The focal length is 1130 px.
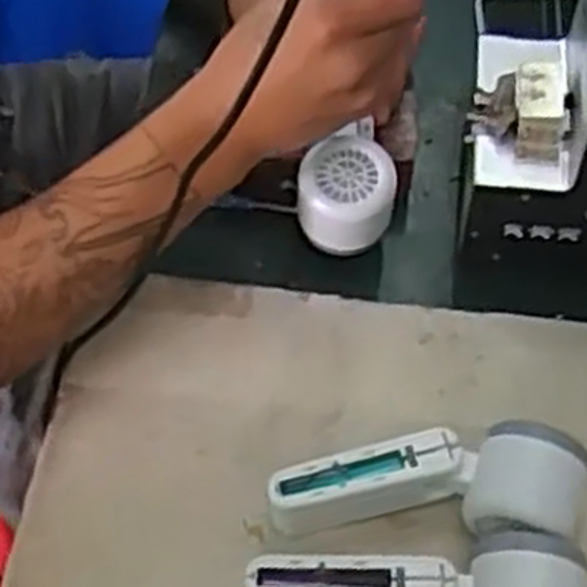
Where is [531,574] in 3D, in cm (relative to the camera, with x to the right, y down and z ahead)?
(11.3, 13.3, 53.6)

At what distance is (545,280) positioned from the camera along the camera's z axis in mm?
687

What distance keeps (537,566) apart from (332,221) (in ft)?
0.745

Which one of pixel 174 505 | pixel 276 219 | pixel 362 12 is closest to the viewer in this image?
pixel 362 12

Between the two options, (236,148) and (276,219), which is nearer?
(236,148)

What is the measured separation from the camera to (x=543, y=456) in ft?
1.893

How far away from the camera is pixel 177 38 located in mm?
808

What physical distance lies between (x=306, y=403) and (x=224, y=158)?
15.2 cm

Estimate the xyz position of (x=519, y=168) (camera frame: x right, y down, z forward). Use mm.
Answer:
(129, -72, 643)

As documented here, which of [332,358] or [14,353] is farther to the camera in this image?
[332,358]

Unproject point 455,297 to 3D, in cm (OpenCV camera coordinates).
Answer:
(10.1, 0.2, 70.2)

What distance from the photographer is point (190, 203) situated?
59.5 cm

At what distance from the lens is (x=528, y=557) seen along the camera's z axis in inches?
21.26

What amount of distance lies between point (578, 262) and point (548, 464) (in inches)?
5.87

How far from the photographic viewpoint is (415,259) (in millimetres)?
716

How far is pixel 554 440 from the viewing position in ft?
1.911

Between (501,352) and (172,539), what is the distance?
21.8 cm

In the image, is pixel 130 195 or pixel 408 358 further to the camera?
pixel 408 358

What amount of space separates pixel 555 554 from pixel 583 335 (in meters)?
0.170

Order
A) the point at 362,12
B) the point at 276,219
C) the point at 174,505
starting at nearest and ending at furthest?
the point at 362,12 < the point at 174,505 < the point at 276,219

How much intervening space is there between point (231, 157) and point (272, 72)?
57 millimetres

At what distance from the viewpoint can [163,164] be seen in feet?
1.935

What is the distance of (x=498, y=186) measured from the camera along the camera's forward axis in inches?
25.08
